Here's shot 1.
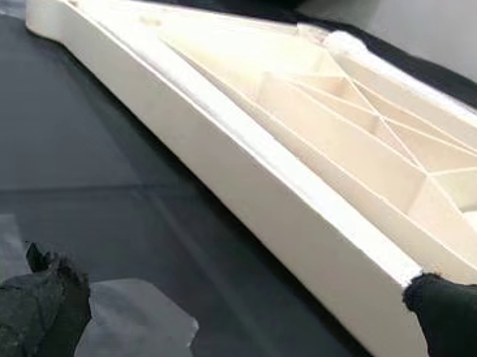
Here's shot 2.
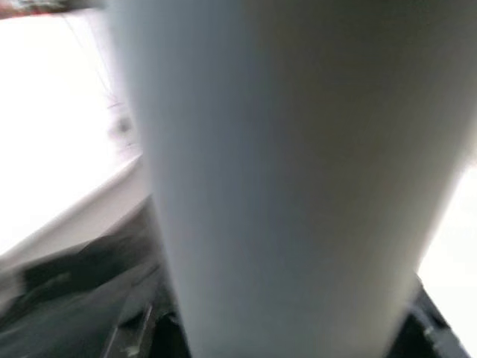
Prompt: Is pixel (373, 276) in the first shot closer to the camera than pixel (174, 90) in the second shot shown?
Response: Nope.

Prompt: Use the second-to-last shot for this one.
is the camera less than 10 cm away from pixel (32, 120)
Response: Nope.

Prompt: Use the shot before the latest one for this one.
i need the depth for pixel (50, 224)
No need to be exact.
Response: ~21 cm.

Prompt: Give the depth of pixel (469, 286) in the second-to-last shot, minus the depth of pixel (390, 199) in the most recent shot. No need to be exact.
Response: 4 cm.

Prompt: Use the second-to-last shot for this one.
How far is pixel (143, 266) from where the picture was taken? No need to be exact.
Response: ~21 cm.

